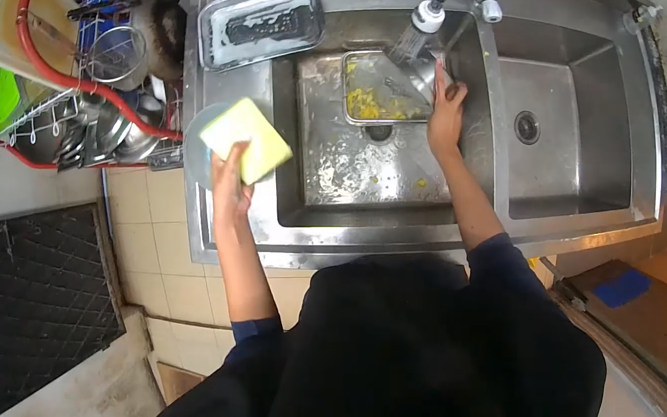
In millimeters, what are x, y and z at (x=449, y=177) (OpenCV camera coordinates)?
(200, -50, 502)

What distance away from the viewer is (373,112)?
2.975 feet

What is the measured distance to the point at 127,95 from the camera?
68.0 cm

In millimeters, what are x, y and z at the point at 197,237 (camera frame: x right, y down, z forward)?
(-329, 74, 698)

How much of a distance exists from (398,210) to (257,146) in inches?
25.56

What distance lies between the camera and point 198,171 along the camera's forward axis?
609mm

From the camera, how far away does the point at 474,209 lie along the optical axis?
1.503 feet

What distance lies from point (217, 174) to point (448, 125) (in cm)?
41.3

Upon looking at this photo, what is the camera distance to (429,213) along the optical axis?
958 millimetres

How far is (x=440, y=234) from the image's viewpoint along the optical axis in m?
0.668

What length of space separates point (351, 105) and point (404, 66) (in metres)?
0.362

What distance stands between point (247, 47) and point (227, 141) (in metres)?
0.375

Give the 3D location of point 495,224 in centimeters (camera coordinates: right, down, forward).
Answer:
(26.4, 2.9, 45.2)

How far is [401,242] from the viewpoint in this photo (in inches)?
26.39

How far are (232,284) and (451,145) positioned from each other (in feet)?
1.424

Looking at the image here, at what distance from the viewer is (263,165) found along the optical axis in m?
0.426

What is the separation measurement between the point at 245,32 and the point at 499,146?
2.148 feet

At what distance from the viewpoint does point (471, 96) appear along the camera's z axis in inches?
30.39
